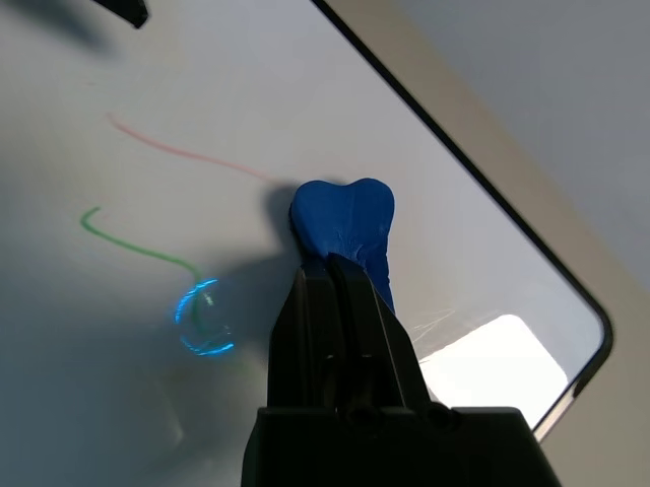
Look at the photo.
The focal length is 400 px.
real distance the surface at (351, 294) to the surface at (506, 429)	4.7 centimetres
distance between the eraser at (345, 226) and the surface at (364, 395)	7.5 centimetres
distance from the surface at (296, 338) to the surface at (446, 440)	4.0 centimetres
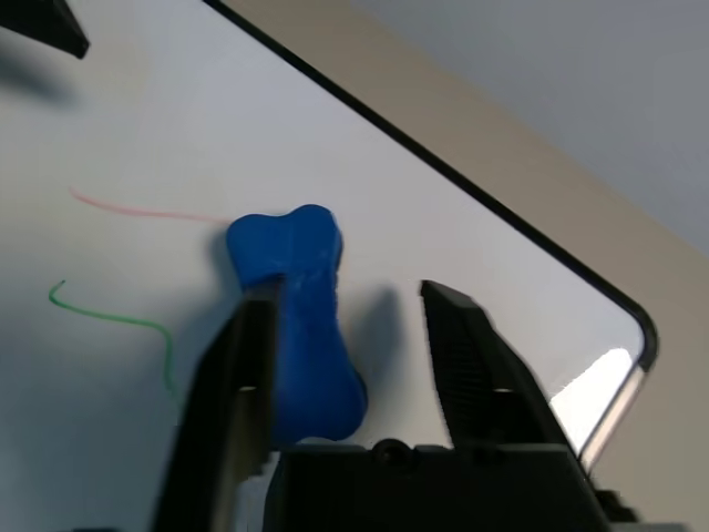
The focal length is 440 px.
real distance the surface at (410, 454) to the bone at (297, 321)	8.0 centimetres
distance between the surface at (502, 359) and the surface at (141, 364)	12.8 centimetres
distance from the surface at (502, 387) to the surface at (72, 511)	13.9 centimetres
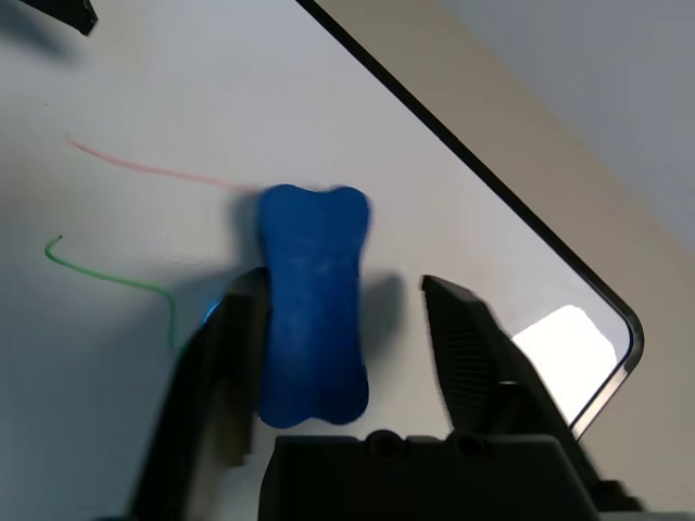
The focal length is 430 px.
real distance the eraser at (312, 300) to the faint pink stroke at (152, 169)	8.6 centimetres
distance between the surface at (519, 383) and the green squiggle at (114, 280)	14.0 centimetres
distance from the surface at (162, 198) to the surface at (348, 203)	7.3 centimetres
